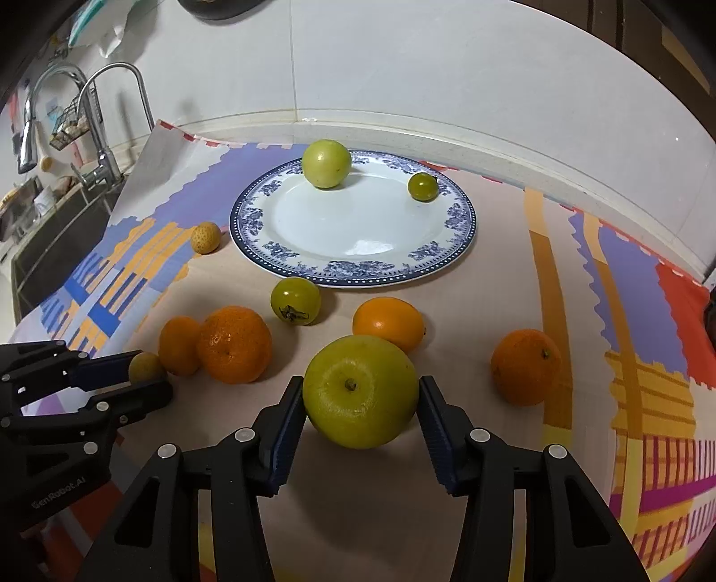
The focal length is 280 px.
### Which of the spot at pixel (331, 302) and the spot at pixel (482, 134) is the camera farther from?
The spot at pixel (482, 134)

### Which of the spot at pixel (256, 252) and the spot at pixel (398, 117) is the camera farther from?
The spot at pixel (398, 117)

### Which of the spot at pixel (207, 481) and the spot at pixel (422, 163) is the camera farther from?
The spot at pixel (422, 163)

### What's the range from the camera to the spot at pixel (142, 293) (mm)? No need to be exact. Say it as you would aloud.
One hundred seventy-nine millimetres

### The spot at pixel (398, 117) from the spot at pixel (422, 163), distance (mm)? No need to be exact. Say it as you would aloud.
Seventy-one millimetres

